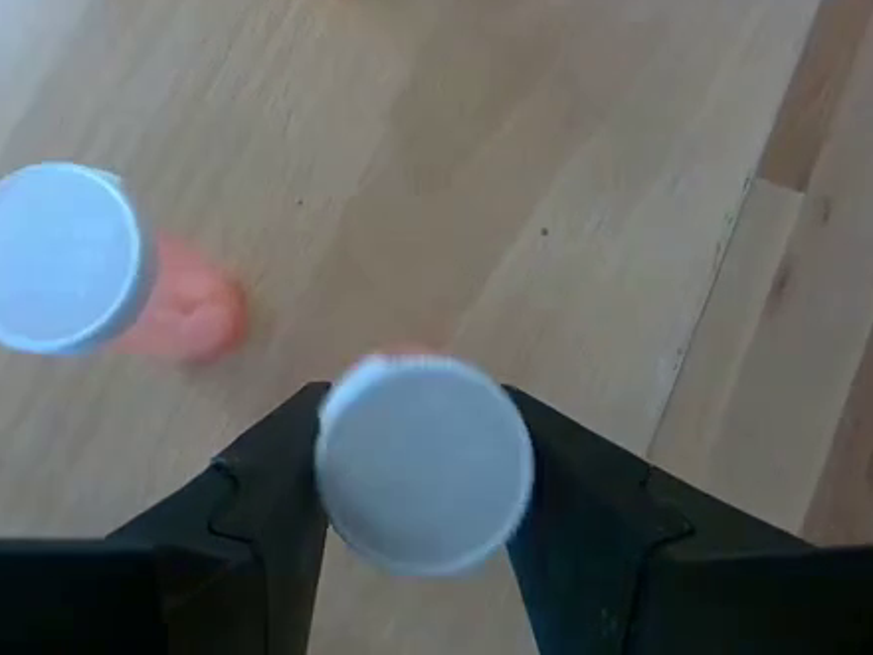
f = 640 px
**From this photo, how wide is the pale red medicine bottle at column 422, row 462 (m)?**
0.027 m

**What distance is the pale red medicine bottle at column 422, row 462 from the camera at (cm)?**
7.8 cm

